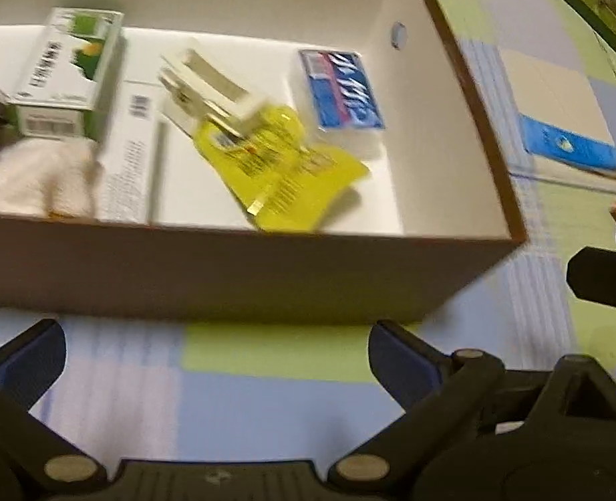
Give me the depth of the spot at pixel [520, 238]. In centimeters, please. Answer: 22.2
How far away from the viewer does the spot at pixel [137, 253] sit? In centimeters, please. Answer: 18.9
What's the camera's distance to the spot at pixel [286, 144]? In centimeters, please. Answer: 32.6
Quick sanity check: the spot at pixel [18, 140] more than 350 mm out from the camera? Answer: no
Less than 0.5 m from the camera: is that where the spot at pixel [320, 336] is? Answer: yes
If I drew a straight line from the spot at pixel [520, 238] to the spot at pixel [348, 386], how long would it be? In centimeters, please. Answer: 13.2
